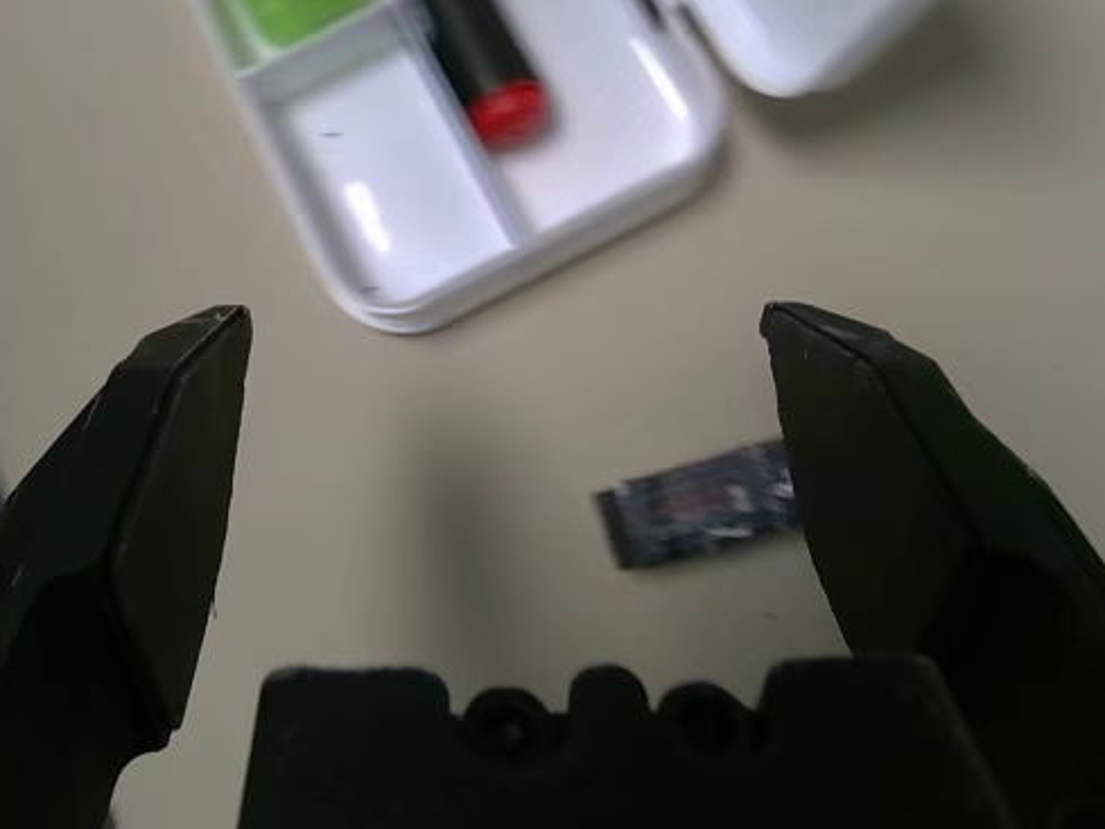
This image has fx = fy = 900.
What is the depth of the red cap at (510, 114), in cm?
17.5
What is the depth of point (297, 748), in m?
0.058
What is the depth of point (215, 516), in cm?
11.0
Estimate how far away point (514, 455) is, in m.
0.182
